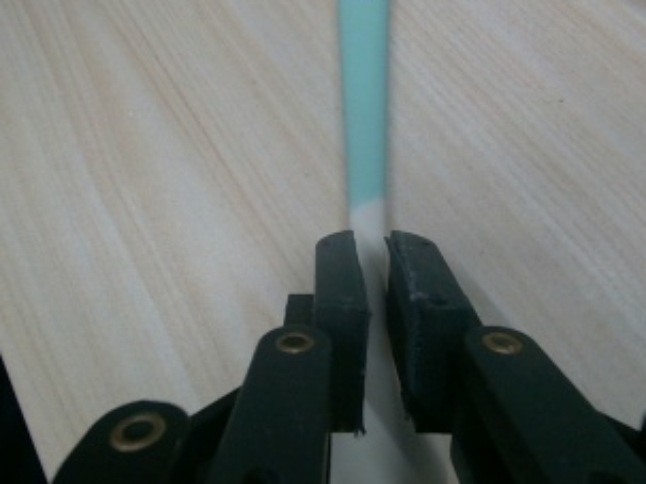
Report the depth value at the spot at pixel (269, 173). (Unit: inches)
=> 5.1 in
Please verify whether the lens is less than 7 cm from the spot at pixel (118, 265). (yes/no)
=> no
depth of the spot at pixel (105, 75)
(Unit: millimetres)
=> 147 mm
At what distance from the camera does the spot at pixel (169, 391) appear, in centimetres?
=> 11.7 cm
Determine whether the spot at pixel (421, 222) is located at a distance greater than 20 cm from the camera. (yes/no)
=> no
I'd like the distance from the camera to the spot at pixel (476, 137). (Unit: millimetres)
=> 122 mm
